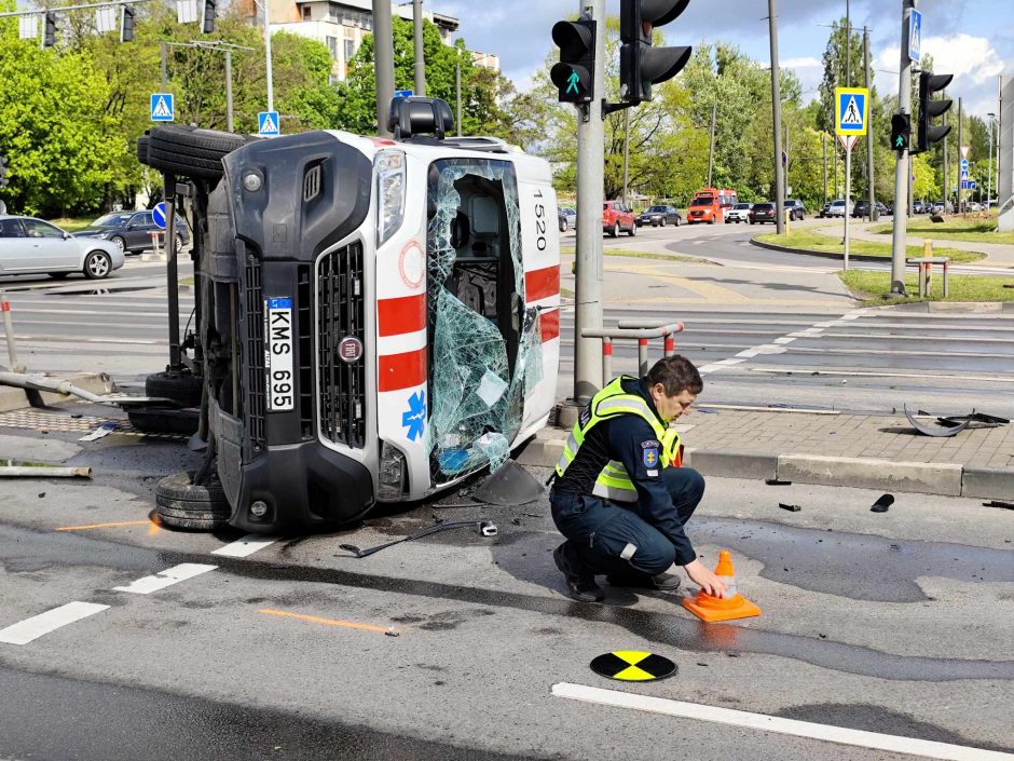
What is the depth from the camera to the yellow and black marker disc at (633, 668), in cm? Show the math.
Edge pixels: (589, 664), (677, 670)
True span parallel to the image plane ≈ 36.4 cm
Span in the image = √((677 - 589)² + (670 - 664)²) = 88 px
Focal length ≈ 1210 px
Depth = focal length × true span / span in the image = 1210 × 36.4 / 88 = 500.5 cm
